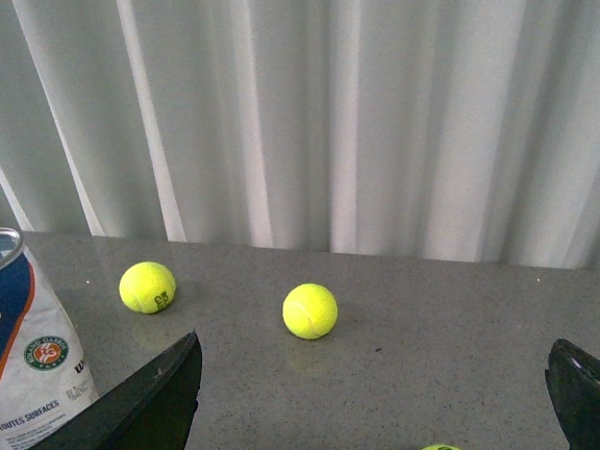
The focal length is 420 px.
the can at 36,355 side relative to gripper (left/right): left
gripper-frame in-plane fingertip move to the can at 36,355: 22 centimetres to the left; 14 centimetres down
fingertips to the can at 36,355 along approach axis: 14 centimetres
